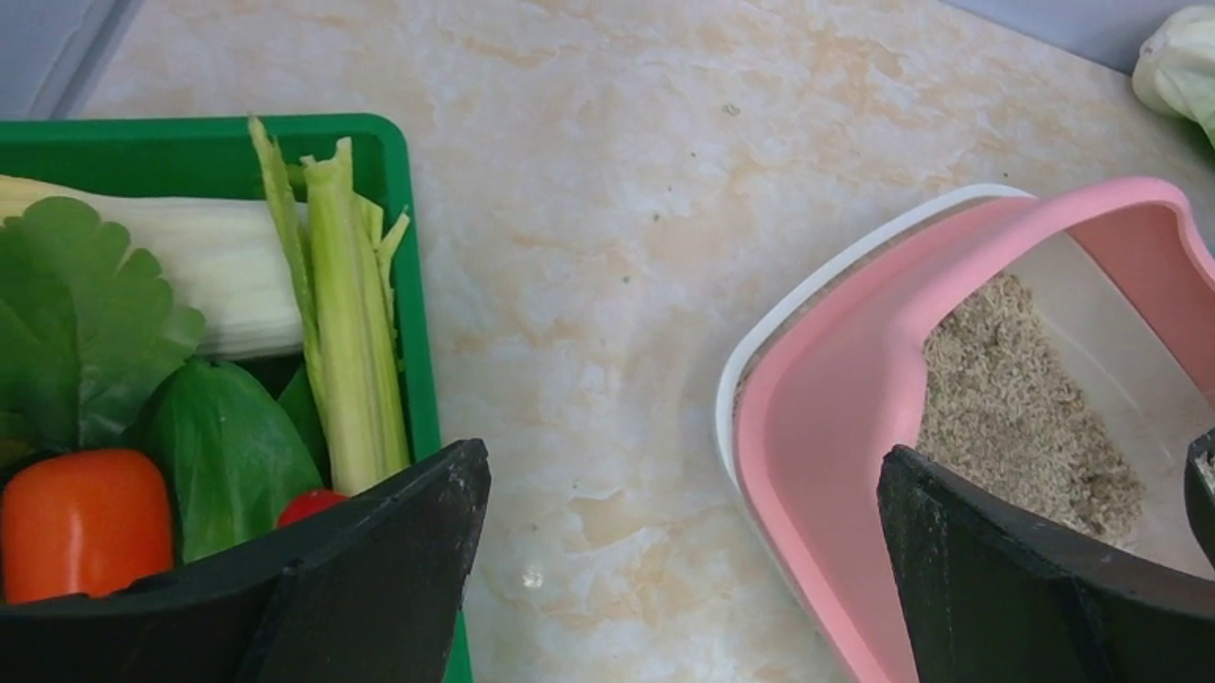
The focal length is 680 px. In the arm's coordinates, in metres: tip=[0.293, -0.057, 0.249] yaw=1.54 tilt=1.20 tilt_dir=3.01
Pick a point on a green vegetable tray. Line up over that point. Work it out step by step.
Green vegetable tray: pixel (118, 157)
Going straight down, the gripper lands at: (565, 543)
Gap right in the picture ≈ -0.219 m
Gap up in the picture ≈ 0.162 m
Picture right, in the arm's axes = (cos(yaw), sin(yaw)) = (cos(1.54), sin(1.54)) = (0.031, 1.000)
Picture up, in the arm's axes = (-sin(yaw), cos(yaw)) = (-1.000, 0.031)
Move = gap right × picture right + gap up × picture up = -0.219 × (0.031, 1.000) + 0.162 × (-1.000, 0.031) = (-0.169, -0.214) m
Goal = tip + move = (0.293, -0.057) + (-0.169, -0.214) = (0.124, -0.271) m
Length of the move = √((-0.169)² + (-0.214)²) = 0.273 m
Lined up before the move (within 0.02 m)? 0.273 ≥ 0.02, so no
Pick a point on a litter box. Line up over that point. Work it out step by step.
Litter box: pixel (1171, 349)
Going straight down, the gripper lands at: (565, 543)
Gap right in the picture ≈ 0.337 m
Gap up in the picture ≈ 0.110 m
Picture right, in the arm's axes = (cos(yaw), sin(yaw)) = (cos(1.54), sin(1.54)) = (0.031, 1.000)
Picture up, in the arm's axes = (-sin(yaw), cos(yaw)) = (-1.000, 0.031)
Move = gap right × picture right + gap up × picture up = 0.337 × (0.031, 1.000) + 0.110 × (-1.000, 0.031) = (-0.100, 0.340) m
Goal = tip + move = (0.293, -0.057) + (-0.100, 0.340) = (0.193, 0.283) m
Length of the move = √((-0.100)² + 0.340²) = 0.354 m
Lined up before the move (within 0.02 m)? 0.354 ≥ 0.02, so no
